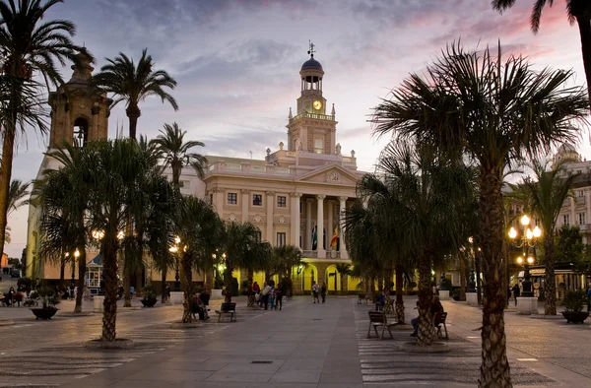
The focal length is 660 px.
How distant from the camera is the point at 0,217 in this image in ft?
76.1

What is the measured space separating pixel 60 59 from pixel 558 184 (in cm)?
2396

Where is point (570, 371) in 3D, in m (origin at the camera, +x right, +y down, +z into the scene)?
(5.64, 3.64, 13.55)

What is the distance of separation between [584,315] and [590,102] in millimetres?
19326

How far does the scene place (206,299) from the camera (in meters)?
30.8

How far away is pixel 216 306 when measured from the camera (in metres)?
45.2

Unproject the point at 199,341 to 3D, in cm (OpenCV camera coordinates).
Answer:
(-292, 447, 2008)

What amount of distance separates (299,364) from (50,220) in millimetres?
8423

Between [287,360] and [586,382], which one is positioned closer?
[586,382]

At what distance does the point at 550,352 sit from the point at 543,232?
17.5 meters

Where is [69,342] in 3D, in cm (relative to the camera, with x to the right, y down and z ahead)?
(-671, 440, 1961)

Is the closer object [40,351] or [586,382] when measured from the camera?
[586,382]

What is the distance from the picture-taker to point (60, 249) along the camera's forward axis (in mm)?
18344

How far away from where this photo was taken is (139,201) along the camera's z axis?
17.4 meters

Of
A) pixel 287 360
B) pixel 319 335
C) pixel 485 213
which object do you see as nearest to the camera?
pixel 485 213

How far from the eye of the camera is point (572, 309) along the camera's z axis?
90.0 ft

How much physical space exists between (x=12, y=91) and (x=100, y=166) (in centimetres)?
554

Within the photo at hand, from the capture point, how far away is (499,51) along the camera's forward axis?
10242mm

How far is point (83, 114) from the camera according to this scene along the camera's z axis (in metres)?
59.8

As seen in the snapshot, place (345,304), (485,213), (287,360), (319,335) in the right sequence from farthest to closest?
1. (345,304)
2. (319,335)
3. (287,360)
4. (485,213)

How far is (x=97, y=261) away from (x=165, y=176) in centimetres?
3413

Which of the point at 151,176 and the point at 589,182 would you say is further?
the point at 589,182

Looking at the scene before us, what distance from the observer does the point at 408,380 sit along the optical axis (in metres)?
12.1
